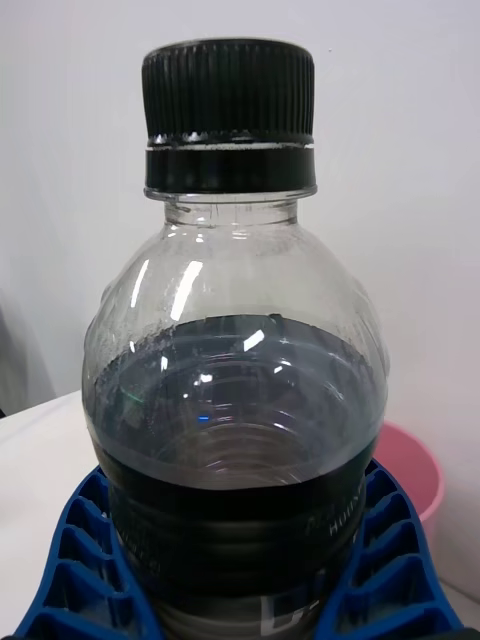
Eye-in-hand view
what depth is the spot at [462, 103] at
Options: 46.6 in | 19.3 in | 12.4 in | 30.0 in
12.4 in
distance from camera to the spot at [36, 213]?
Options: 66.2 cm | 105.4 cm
105.4 cm
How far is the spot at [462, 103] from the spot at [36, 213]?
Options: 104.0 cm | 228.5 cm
104.0 cm
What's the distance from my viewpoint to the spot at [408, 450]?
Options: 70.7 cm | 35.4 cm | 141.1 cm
35.4 cm
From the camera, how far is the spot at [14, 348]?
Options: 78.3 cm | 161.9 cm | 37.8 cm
161.9 cm
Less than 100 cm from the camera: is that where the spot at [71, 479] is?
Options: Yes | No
Yes
